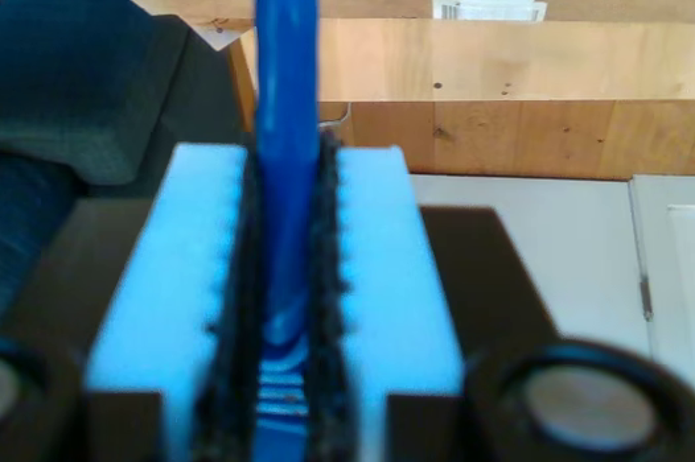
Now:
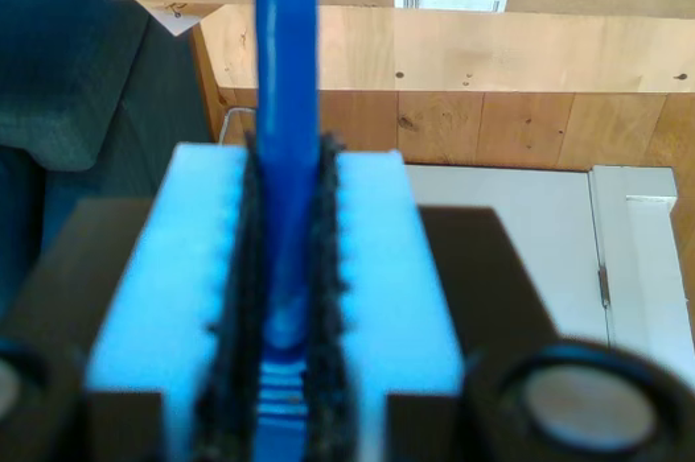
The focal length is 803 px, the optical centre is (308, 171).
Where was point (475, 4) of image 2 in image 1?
[513, 14]
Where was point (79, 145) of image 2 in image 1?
[121, 160]
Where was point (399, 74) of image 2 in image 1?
[437, 85]
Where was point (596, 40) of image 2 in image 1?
[636, 47]
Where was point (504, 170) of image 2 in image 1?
[542, 181]
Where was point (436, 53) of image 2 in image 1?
[474, 63]
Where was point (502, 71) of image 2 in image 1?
[541, 80]
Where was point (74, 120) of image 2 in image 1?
[116, 135]
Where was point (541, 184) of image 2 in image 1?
[580, 194]
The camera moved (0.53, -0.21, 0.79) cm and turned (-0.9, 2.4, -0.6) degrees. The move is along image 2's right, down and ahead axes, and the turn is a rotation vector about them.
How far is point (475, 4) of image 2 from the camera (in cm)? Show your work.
Match in image 1: (513, 14)
Lens distortion: small
Corrected for the turn = (513, 14) rotated by (0.9, -2.4, 0.6) degrees = (480, 4)
Parallax in x = 480 − 475 = 5 px, too small to triangulate
Depth by eye ≈ 55.4 cm
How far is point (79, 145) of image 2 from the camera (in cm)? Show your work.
Match in image 1: (121, 160)
Lens distortion: small
Corrected for the turn = (121, 160) rotated by (0.9, -2.4, 0.6) degrees = (85, 145)
Parallax in x = 85 − 79 = 6 px, too small to triangulate
Depth by eye ≈ 120.4 cm
